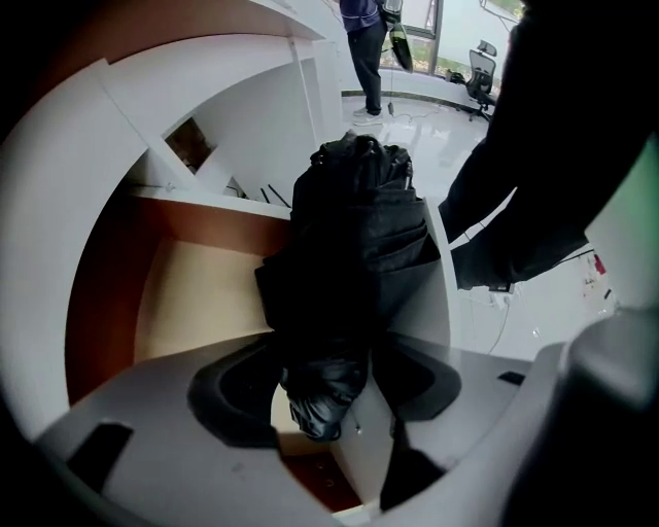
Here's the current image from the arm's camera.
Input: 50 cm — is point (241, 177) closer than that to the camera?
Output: Nope
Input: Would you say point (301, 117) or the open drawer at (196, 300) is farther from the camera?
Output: point (301, 117)
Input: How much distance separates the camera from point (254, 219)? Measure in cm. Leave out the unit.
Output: 11.7
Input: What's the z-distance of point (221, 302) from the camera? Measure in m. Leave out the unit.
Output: 0.156
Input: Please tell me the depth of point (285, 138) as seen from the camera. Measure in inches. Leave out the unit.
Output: 19.6
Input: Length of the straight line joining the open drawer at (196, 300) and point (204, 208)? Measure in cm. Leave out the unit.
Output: 11.4
